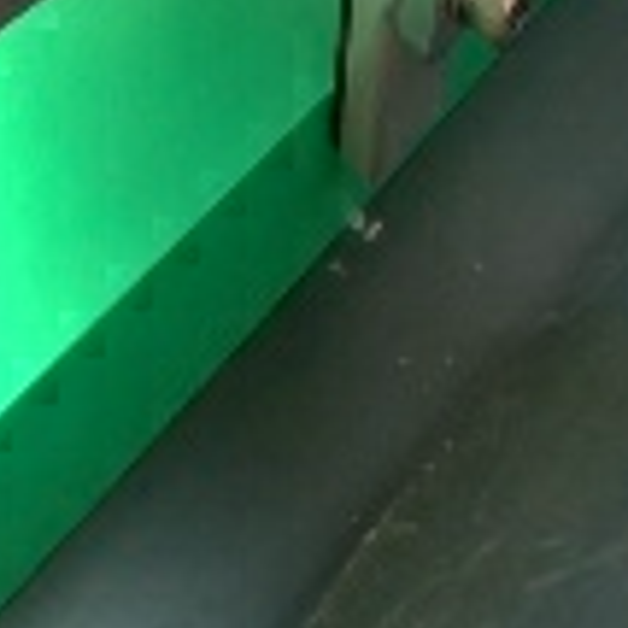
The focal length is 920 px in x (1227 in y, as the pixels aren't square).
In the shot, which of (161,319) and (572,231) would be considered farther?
(572,231)

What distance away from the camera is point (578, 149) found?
185 millimetres

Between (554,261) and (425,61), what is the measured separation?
55mm

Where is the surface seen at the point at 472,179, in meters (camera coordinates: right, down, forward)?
(0.030, -0.020, 0.178)

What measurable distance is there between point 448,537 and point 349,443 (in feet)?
0.09

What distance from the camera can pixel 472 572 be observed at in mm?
121

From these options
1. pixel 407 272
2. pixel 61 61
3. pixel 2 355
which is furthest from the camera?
pixel 407 272

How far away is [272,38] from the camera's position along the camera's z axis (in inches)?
5.37

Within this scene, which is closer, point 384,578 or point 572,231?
point 384,578

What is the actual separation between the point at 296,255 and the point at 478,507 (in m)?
0.04

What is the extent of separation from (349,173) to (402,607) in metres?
0.06

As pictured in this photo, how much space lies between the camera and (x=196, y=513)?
141 millimetres

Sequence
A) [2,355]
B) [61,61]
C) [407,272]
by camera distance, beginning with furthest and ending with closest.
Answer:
[407,272] → [61,61] → [2,355]

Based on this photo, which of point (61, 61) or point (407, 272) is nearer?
point (61, 61)

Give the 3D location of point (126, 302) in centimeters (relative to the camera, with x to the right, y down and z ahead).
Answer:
(-2.4, -0.1, 11.5)

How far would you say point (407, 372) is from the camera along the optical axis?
15.8 cm

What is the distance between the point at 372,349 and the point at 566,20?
0.08 meters

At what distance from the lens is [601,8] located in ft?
0.67

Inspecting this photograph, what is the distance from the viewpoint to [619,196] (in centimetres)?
18.2

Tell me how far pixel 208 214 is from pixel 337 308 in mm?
44

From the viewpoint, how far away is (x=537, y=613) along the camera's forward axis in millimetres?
112

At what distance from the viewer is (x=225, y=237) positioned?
12.8 centimetres

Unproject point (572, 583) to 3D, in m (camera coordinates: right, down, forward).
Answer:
(0.030, 0.024, 0.113)
